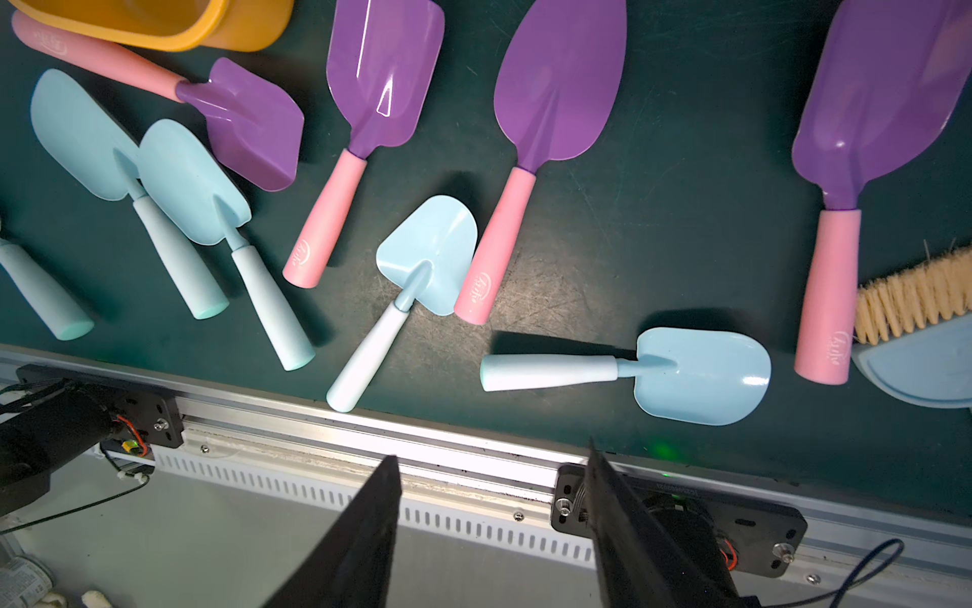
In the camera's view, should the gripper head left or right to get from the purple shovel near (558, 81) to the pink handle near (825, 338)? right
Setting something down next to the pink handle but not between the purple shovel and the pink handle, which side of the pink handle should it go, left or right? right
